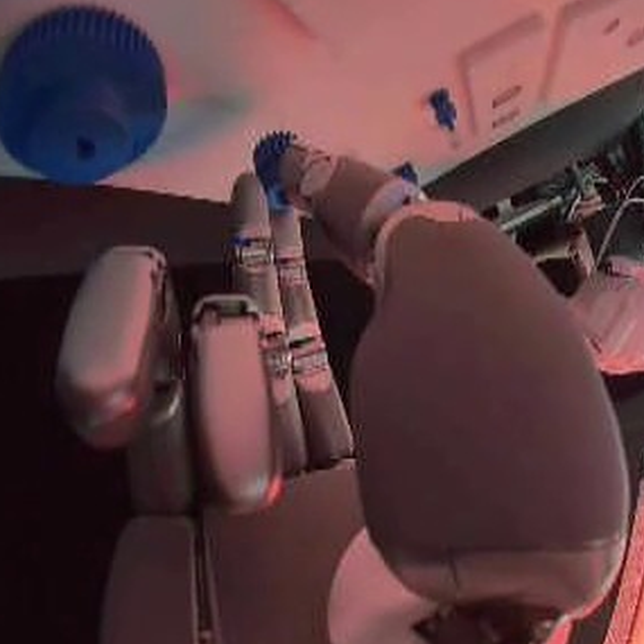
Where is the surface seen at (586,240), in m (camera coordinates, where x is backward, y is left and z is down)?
(-1.130, -1.308, -0.302)

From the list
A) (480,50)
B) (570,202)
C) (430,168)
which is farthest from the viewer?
(570,202)

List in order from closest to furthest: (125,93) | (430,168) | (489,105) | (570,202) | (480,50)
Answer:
(125,93)
(480,50)
(489,105)
(430,168)
(570,202)

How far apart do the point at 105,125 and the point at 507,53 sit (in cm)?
19.3

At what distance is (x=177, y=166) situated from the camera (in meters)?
0.148

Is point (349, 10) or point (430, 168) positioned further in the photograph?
point (430, 168)

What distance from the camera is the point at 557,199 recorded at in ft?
3.735

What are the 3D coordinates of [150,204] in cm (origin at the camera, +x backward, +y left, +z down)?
(-17.1, 10.9, -5.6)

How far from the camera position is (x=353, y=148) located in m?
0.197

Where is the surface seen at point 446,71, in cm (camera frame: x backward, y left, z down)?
(-14.1, -6.9, -11.5)

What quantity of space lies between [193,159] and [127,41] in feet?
0.262

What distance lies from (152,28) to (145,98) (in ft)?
0.063

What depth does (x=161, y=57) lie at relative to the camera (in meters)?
0.086

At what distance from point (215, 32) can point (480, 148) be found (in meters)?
0.269

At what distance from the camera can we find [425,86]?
15.2 centimetres

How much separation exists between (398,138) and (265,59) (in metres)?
0.129

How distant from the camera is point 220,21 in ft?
0.269

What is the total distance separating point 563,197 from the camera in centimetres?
109.9

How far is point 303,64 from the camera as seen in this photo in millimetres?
114

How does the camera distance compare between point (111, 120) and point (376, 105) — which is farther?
point (376, 105)

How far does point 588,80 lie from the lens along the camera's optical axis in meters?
0.164

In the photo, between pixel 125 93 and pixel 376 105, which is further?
pixel 376 105

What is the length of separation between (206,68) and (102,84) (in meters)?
0.043
